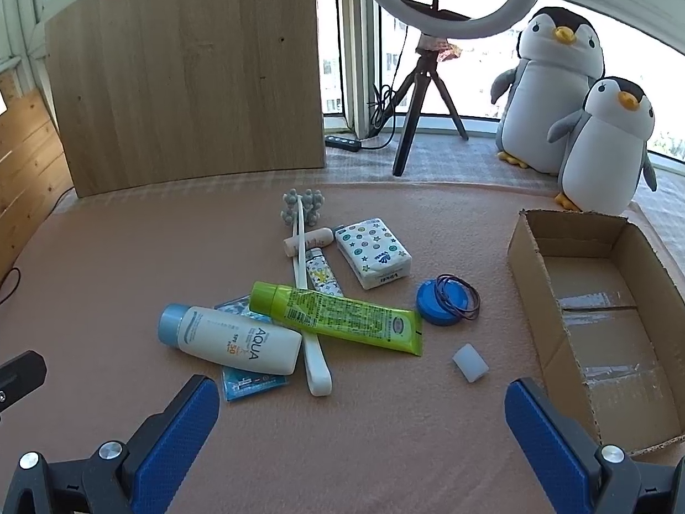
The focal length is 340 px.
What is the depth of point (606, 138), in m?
0.33
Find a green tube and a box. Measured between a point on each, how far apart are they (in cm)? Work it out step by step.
Green tube: pixel (314, 311), depth ~ 28.9 cm
Box: pixel (369, 247), depth ~ 34.4 cm
Difference in the image plane ~ 7.7 cm
Depth difference = 34.4 - 28.9 = 5.5 cm
Straight-line distance = sqrt(difference in the image plane**2 + depth difference**2) = sqrt(7.7**2 + 5.5**2) = 9.5 cm
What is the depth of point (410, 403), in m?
0.26
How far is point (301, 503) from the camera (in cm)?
21.0
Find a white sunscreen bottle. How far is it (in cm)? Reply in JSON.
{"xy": [237, 341], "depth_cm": 26.9}
